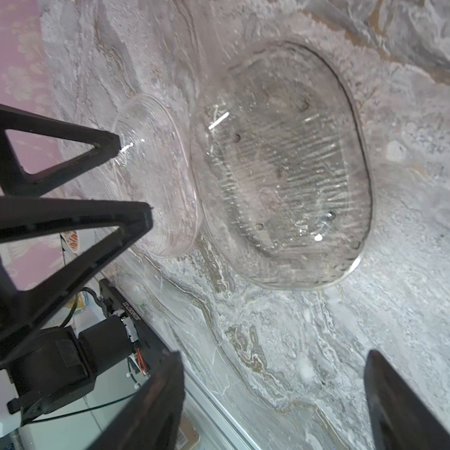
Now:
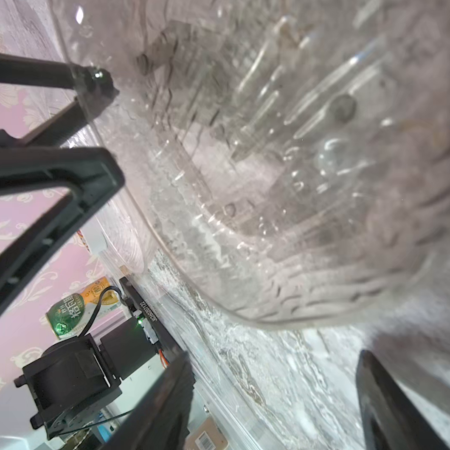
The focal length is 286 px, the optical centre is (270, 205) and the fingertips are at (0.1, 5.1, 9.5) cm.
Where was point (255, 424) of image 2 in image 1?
[244, 398]
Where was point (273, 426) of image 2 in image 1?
[267, 390]
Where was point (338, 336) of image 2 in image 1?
[351, 282]
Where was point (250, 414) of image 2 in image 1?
[241, 389]
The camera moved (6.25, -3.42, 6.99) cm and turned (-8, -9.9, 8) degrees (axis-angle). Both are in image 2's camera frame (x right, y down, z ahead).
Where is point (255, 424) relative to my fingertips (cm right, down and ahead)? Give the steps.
Same point in image 1: (244, 398)
Lens distortion: small
With the camera's turn undone = (244, 398) rotated by (8, 9.9, -8) degrees = (316, 344)
Parallax in y = 344 - 424 = -80 px
Pixels from centre = 344 - 205 = 139 px
Depth = (focal length * move down - pixels from centre * move ahead) / parallax = (286 * (-3.42) - 139 * 6.99) / (-80) = (-978.12 - 971.61) / (-80) = -1949.73 / (-80) = 24.4 cm
Right of the camera ~ -1.2 cm
Down from the camera ~ 17.4 cm
From the fingertips = (right, down, depth) - fingertips = (-1.2, 17.4, 24.4) - (0.1, 5.1, 9.5) = (-1.3, 12.3, 14.9) cm
Between the fingers? no
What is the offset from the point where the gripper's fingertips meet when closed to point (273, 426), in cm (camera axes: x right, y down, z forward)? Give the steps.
Same point in image 1: (267, 390)
Lens distortion: small
With the camera's turn undone = (267, 390) rotated by (8, 9.9, -8) degrees = (337, 336)
Parallax in y = 336 - 426 = -90 px
Pixels from centre = 336 - 205 = 131 px
Depth = (focal length * move down - pixels from centre * move ahead) / parallax = (286 * (-3.42) - 131 * 6.99) / (-90) = (-978.12 - 915.69) / (-90) = -1893.81 / (-90) = 21.0 cm
Right of the camera ~ 0.2 cm
Down from the camera ~ 15.1 cm
From the fingertips = (right, down, depth) - fingertips = (0.2, 15.1, 21.0) - (0.1, 5.1, 9.5) = (0.1, 10.0, 11.5) cm
Between the fingers? no
